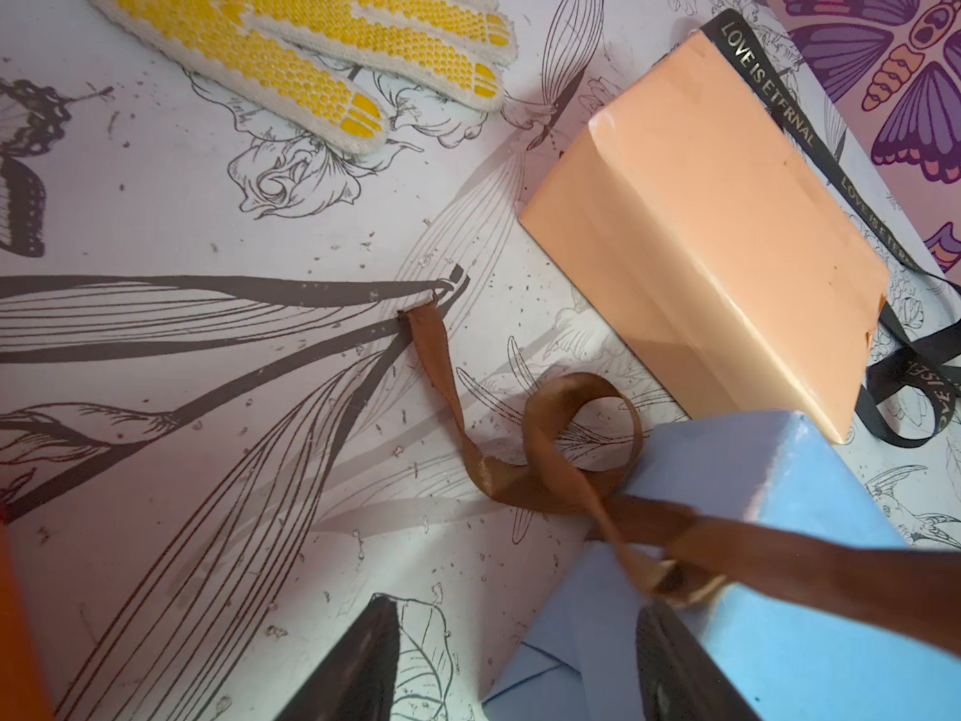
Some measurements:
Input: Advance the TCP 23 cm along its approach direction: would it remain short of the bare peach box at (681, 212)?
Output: Nope.
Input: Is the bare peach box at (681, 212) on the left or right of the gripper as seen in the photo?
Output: Right.
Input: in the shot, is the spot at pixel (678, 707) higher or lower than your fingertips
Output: Lower.
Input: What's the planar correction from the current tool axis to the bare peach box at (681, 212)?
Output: Right by 6.6 cm and up by 6.5 cm.
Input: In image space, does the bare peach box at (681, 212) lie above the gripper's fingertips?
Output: Yep.
